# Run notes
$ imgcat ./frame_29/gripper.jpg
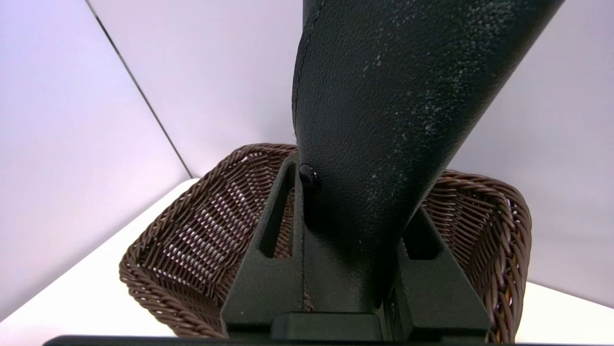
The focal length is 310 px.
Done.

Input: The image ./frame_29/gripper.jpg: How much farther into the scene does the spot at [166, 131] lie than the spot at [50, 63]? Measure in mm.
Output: approx. 132 millimeters
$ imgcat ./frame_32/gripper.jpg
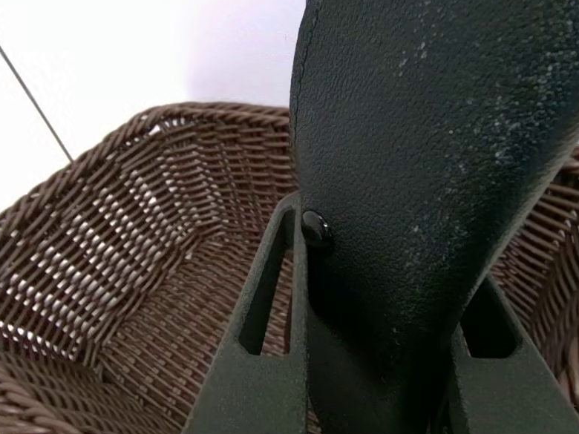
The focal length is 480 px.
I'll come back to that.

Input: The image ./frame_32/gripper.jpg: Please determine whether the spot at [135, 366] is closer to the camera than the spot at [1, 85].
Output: yes
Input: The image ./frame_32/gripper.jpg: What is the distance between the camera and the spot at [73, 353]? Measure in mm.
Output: approx. 288 millimeters
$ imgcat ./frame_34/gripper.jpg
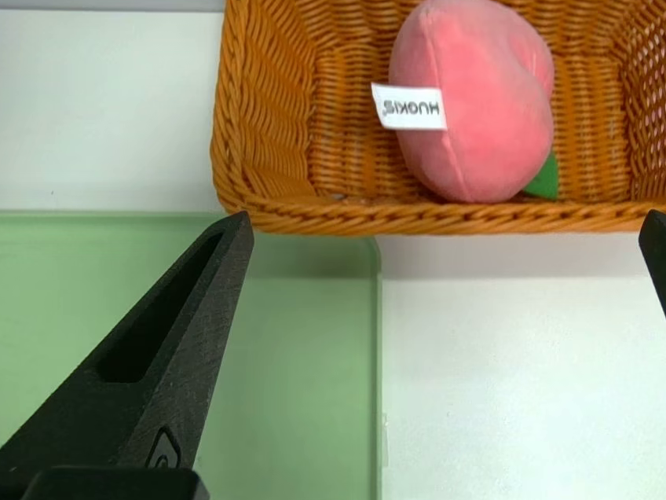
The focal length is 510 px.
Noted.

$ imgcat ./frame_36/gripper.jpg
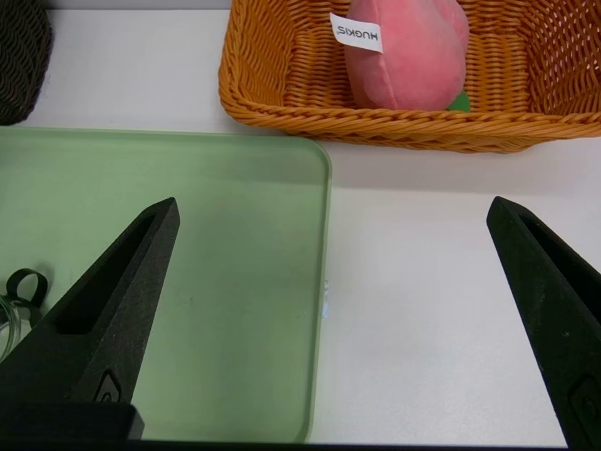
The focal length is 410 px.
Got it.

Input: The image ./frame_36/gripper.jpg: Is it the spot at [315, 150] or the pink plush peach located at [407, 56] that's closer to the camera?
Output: the pink plush peach located at [407, 56]
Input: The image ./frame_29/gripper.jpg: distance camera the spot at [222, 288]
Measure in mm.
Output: approx. 331 millimeters
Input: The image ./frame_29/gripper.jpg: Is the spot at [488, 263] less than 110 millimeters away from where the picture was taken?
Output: no
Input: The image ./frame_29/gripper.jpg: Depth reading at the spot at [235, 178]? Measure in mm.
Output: approx. 364 millimeters
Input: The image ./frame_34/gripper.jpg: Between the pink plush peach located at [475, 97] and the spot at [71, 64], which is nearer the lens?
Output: the pink plush peach located at [475, 97]
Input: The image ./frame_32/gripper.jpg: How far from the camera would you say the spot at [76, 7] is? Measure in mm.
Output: approx. 358 millimeters
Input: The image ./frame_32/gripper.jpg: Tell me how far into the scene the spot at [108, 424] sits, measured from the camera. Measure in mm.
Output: approx. 193 millimeters
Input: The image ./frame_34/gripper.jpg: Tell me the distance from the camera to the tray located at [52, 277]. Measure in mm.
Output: approx. 358 millimeters
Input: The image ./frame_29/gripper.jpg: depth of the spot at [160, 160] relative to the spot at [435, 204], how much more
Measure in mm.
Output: approx. 274 millimeters
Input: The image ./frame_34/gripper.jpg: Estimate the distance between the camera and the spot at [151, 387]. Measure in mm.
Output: approx. 75 millimeters
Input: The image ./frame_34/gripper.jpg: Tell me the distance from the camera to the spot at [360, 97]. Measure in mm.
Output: approx. 360 millimeters
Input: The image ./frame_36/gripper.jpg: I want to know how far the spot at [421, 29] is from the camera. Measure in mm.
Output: approx. 277 millimeters
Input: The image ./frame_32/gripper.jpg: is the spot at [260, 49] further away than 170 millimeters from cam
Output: yes
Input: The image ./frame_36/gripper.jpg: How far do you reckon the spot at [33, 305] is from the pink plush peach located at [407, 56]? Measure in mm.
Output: approx. 348 millimeters
